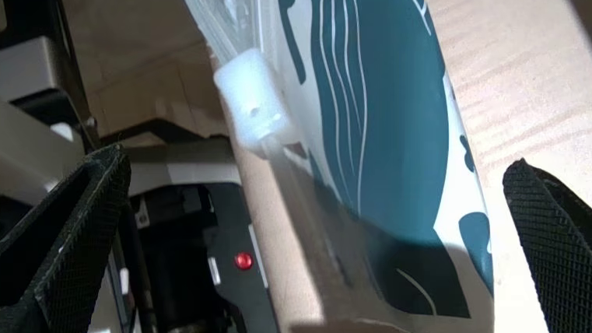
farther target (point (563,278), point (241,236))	point (241,236)
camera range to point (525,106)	27.2 centimeters
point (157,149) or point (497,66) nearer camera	point (497,66)
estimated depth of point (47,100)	42.0 centimeters
